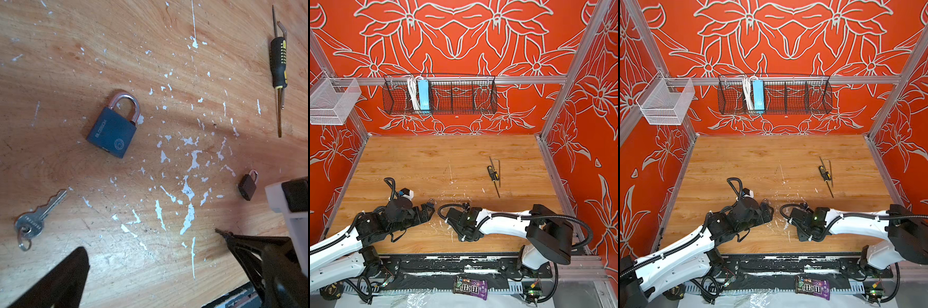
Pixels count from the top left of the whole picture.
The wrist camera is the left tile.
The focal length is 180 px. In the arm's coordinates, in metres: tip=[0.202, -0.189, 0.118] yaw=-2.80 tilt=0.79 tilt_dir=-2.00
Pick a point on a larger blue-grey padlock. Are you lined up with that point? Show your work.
Larger blue-grey padlock: pixel (111, 133)
Going straight down, the gripper lands at: (110, 213)
Error right in the picture ≈ -0.004 m
Error up in the picture ≈ 0.075 m
Picture right, in the arm's axes = (cos(yaw), sin(yaw)) = (cos(-2.80), sin(-2.80)) = (-0.942, -0.335)
Picture up, in the arm's axes = (-sin(yaw), cos(yaw)) = (0.335, -0.942)
Move = error right * picture right + error up * picture up = -0.004 * (-0.942, -0.335) + 0.075 * (0.335, -0.942) = (0.029, -0.069) m
Target = tip + move = (0.202, -0.189) + (0.029, -0.069) = (0.231, -0.258) m
Length of the move = sqrt(0.029^2 + (-0.069)^2) = 0.075 m
Lined up (within 0.02 m)? 0.075 >= 0.02, so no
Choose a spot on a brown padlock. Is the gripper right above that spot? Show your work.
Brown padlock: pixel (248, 185)
Going straight down, the gripper lands at: (110, 213)
Error right in the picture ≈ 0.223 m
Error up in the picture ≈ 0.015 m
Picture right, in the arm's axes = (cos(yaw), sin(yaw)) = (cos(-2.80), sin(-2.80)) = (-0.942, -0.335)
Picture up, in the arm's axes = (-sin(yaw), cos(yaw)) = (0.335, -0.942)
Move = error right * picture right + error up * picture up = 0.223 * (-0.942, -0.335) + 0.015 * (0.335, -0.942) = (-0.205, -0.089) m
Target = tip + move = (0.202, -0.189) + (-0.205, -0.089) = (-0.003, -0.278) m
Length of the move = sqrt((-0.205)^2 + (-0.089)^2) = 0.223 m
Lined up (within 0.02 m)? 0.223 >= 0.02, so no
